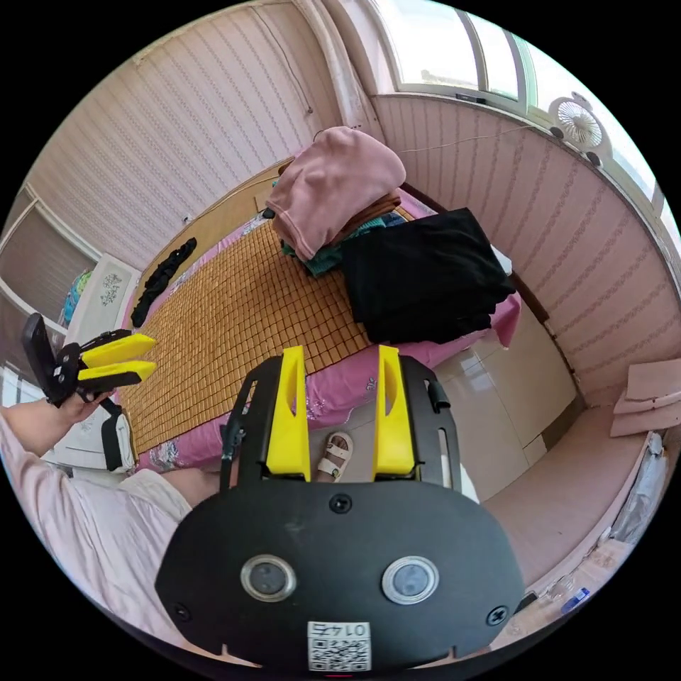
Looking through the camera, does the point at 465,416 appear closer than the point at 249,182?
Yes

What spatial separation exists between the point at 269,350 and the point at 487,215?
1.42 metres

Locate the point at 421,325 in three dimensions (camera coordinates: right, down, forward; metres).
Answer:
(0.175, -0.047, 0.400)

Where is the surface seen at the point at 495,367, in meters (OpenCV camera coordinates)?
(0.858, 0.104, 0.891)

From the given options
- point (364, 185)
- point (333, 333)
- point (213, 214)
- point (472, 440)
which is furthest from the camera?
point (213, 214)

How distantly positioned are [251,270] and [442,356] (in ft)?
2.51

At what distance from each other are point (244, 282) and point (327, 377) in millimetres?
535

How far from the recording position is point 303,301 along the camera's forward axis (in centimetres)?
61.1

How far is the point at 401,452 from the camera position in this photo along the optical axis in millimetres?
62

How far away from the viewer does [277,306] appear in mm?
636

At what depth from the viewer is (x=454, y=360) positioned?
959 millimetres

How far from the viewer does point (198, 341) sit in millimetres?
707

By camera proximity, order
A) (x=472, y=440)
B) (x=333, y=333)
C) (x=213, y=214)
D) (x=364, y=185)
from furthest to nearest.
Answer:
1. (x=213, y=214)
2. (x=472, y=440)
3. (x=333, y=333)
4. (x=364, y=185)

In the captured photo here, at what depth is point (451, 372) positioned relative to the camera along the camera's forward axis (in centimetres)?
95.1

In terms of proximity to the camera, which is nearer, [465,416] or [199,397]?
[199,397]

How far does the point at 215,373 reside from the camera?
624 mm

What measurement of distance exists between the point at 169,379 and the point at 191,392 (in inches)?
8.51

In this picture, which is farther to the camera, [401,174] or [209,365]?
[209,365]

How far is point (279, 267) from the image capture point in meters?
0.70

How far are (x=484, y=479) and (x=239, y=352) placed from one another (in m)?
1.25

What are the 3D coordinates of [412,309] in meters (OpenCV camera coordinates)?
(0.142, -0.074, 0.364)

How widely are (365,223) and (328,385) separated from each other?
0.45m

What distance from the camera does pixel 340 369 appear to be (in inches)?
20.14
